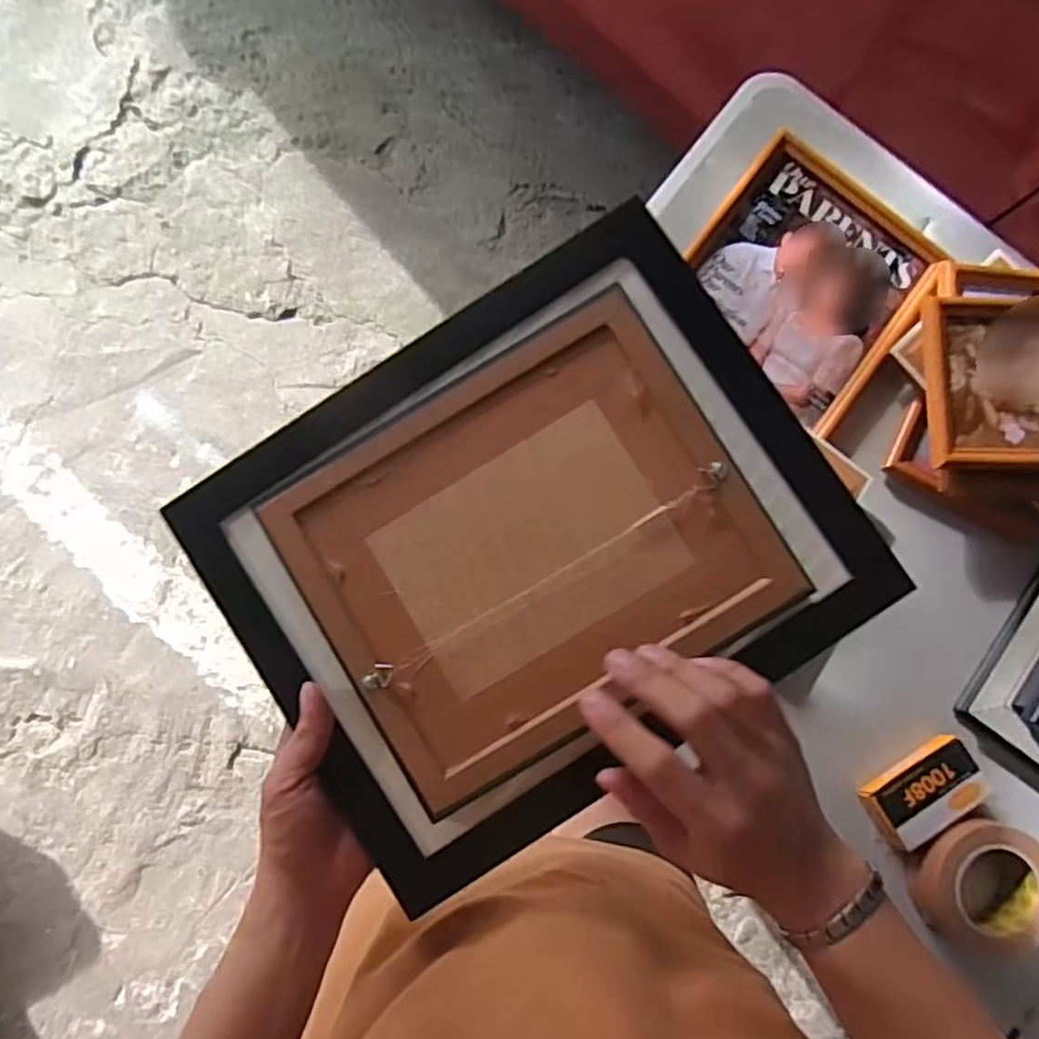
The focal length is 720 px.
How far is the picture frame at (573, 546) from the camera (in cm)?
43.2
